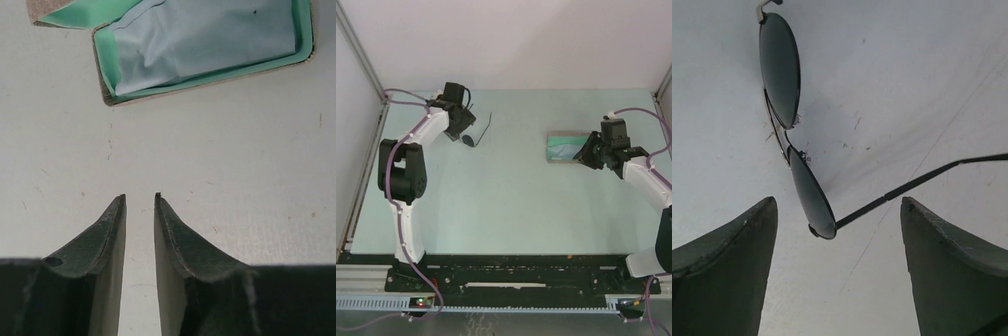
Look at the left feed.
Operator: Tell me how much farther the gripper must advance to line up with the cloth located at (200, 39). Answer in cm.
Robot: 12.9 cm or so.
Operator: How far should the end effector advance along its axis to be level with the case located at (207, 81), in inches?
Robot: 4.3 in more.
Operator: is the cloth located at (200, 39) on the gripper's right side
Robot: Yes
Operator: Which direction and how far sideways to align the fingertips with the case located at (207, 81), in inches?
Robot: Roughly 2.0 in to the right for the case located at (207, 81).
